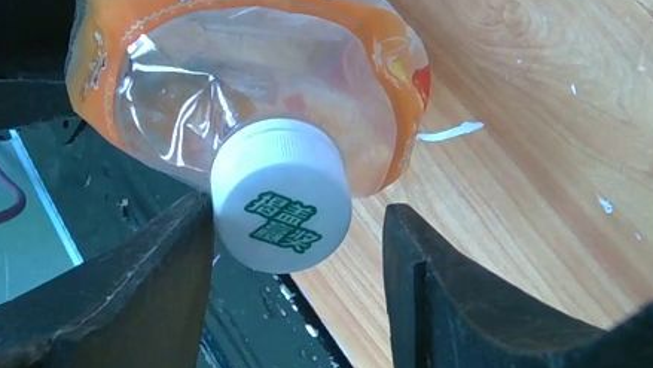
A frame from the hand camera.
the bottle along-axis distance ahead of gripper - 0.027 m
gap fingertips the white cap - 0.023 m
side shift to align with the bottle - 0.011 m left
